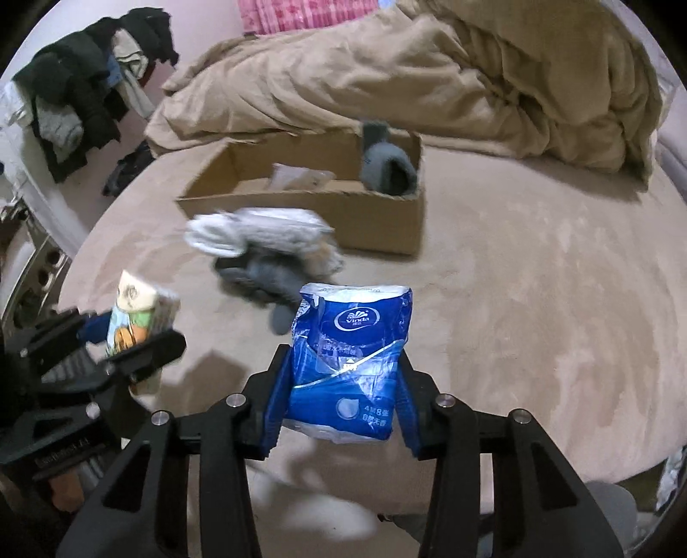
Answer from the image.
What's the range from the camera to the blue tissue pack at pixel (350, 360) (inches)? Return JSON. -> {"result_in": 3.9}
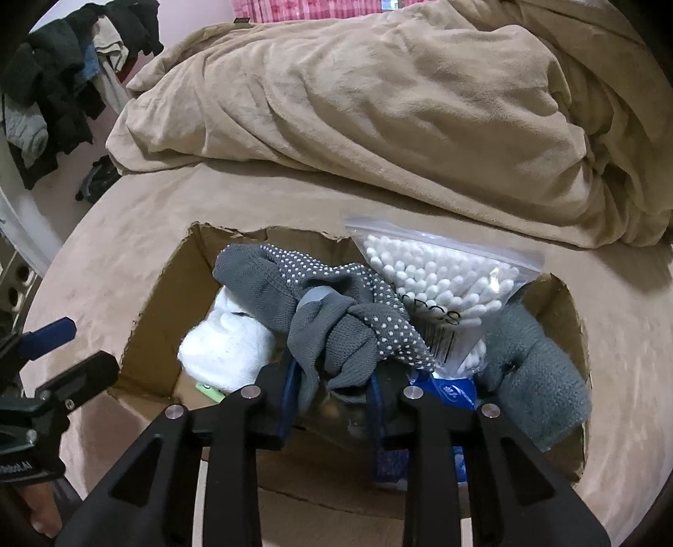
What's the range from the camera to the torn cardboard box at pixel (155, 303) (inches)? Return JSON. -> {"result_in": 5.2}
